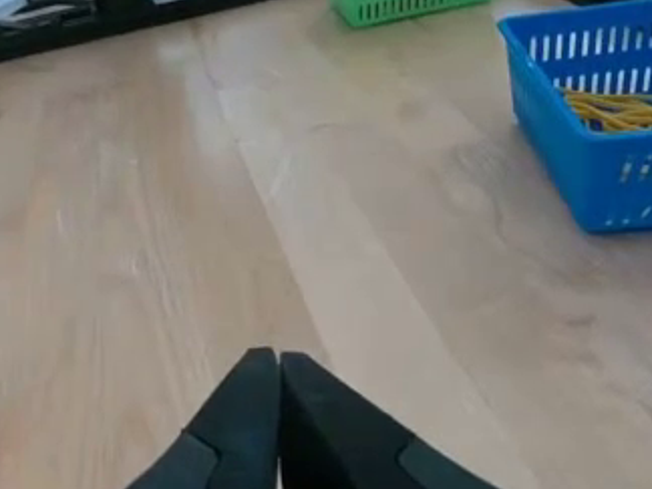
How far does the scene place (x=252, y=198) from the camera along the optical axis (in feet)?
1.217

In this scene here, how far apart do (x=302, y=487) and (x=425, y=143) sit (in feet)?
1.102

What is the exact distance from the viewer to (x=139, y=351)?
27.8 cm

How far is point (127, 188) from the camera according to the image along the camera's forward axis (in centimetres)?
39.5

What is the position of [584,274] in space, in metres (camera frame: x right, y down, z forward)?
(0.108, 0.013, 0.298)

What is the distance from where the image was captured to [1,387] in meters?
0.264

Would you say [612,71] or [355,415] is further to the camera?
[612,71]

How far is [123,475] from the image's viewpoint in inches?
8.89

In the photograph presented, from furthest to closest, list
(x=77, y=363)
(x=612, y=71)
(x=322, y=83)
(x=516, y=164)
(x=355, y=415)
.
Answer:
(x=322, y=83)
(x=612, y=71)
(x=516, y=164)
(x=77, y=363)
(x=355, y=415)

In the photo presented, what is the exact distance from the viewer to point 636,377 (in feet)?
0.825

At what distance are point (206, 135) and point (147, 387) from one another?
0.226m

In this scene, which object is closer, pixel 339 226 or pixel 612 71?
pixel 339 226

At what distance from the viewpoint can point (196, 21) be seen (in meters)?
0.661

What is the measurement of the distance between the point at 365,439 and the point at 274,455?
1.1 centimetres

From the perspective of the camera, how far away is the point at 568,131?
0.979ft

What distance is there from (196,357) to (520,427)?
0.127 metres

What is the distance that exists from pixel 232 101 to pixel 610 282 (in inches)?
11.60

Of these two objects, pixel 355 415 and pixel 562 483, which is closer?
pixel 355 415

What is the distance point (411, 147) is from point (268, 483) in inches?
13.91

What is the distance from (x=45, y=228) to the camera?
1.194 ft

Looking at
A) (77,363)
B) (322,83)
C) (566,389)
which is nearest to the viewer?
(566,389)

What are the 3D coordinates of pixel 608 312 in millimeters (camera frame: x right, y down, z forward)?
(110, 27, 279)

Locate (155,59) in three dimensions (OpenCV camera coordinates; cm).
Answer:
(-15.5, -16.8, 58.0)
